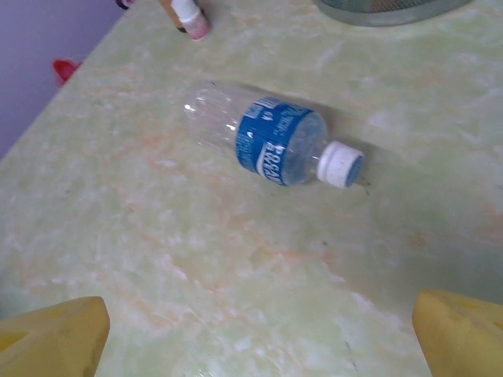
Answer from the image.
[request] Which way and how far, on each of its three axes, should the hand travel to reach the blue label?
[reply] 9 mm right, 21 mm up, 152 mm forward
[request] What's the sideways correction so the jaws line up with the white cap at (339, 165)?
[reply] 57 mm right
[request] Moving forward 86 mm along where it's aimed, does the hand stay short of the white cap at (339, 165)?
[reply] yes
